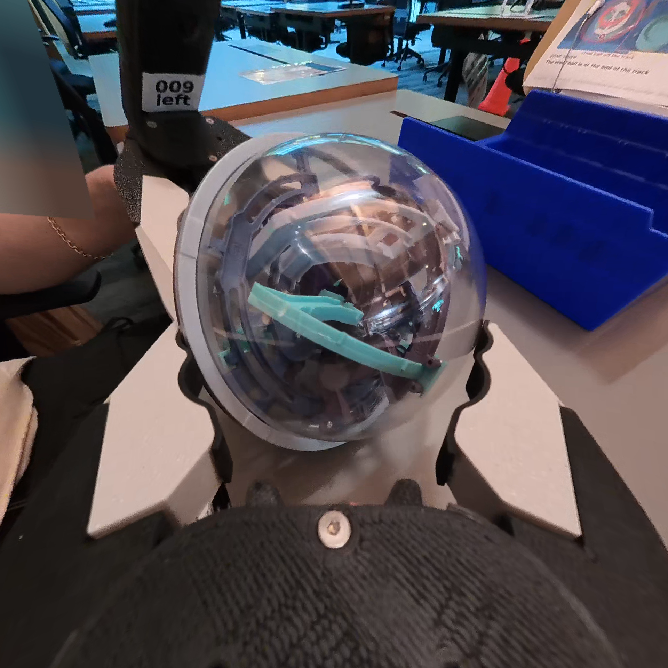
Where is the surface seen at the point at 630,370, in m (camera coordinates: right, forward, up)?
(0.234, 0.221, -0.028)

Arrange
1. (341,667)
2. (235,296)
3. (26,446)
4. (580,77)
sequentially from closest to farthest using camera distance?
(341,667) < (235,296) < (26,446) < (580,77)

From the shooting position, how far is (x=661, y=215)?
0.305 metres

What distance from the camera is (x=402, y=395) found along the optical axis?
4.46 inches

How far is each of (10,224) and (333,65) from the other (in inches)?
40.80

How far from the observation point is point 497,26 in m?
1.398

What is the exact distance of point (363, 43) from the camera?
2883mm

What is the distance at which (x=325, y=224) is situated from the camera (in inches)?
4.08

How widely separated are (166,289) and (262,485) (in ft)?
0.417

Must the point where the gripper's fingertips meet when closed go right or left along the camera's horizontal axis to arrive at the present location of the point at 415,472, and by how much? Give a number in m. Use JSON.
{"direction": "right", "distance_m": 0.052}

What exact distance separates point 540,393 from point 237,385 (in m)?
0.102

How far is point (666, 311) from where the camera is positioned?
0.850ft

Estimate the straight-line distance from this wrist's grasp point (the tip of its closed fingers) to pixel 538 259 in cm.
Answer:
21.7

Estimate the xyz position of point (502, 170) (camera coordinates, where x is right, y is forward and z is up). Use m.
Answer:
(0.146, 0.243, 0.142)

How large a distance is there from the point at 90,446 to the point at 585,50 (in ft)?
1.909

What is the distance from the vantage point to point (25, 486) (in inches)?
9.03

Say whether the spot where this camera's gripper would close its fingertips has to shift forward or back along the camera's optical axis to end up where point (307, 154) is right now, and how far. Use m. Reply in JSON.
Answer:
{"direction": "back", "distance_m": 0.040}

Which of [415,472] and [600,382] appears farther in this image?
[600,382]

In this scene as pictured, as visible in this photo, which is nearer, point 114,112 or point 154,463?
point 154,463

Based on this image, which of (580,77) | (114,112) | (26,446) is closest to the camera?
(26,446)

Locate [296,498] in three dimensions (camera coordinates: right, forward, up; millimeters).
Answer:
(-23, 171, -100)

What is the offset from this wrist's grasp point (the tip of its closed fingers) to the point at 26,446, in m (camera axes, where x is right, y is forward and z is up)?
(-0.270, 0.093, -0.113)

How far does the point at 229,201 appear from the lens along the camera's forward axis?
0.106 m

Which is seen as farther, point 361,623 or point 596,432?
point 596,432

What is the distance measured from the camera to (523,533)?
5.3cm

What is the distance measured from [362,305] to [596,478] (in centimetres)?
7.6

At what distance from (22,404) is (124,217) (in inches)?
8.00
